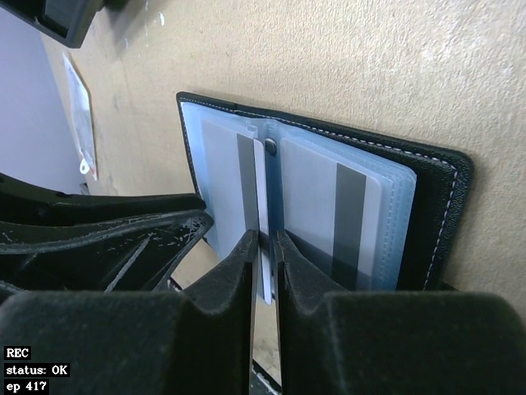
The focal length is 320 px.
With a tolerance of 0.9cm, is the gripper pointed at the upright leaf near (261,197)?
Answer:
no
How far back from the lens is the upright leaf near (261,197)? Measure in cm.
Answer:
The camera sees the upright leaf near (261,197) at a depth of 13.7cm.
